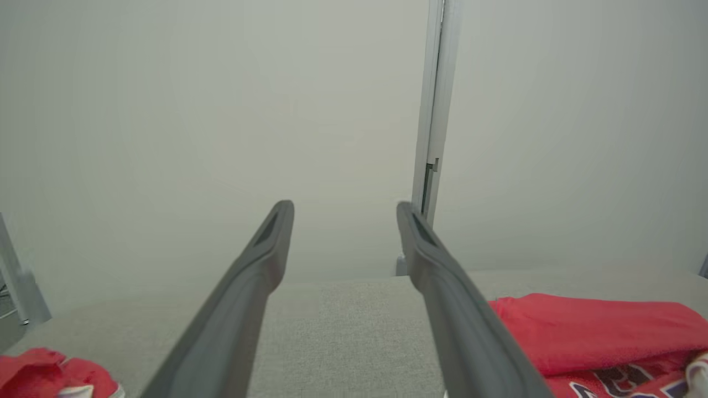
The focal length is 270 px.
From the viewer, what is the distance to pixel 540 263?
31.16 inches

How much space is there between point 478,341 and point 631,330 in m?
0.25

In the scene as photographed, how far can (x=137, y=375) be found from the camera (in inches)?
10.10

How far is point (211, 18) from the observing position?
0.51 metres

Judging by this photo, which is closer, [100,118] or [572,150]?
[100,118]

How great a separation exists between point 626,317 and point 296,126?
0.58 m

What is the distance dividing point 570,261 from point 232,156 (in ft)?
3.25

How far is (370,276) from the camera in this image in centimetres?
73.7

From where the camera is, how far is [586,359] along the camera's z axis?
198 mm

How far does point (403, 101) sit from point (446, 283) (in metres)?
0.59

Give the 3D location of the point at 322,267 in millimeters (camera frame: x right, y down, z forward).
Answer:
(-82, 195, 708)

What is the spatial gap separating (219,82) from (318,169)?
10.68 inches

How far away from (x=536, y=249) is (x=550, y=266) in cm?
8.6

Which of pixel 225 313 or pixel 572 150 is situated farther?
pixel 572 150

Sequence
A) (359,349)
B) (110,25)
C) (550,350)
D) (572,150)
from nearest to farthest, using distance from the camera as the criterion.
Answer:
(550,350) < (359,349) < (110,25) < (572,150)

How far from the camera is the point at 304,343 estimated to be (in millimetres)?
300

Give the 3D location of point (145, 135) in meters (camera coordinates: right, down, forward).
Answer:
(-0.441, -0.121, 0.562)

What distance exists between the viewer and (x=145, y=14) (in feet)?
1.63

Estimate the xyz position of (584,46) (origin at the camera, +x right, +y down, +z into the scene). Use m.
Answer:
(0.544, -0.345, 0.611)

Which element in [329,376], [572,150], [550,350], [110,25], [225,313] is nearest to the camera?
[225,313]

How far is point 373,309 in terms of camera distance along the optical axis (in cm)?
35.8

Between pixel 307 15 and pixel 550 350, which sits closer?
pixel 550 350

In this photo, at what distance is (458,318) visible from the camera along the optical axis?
6.2 cm
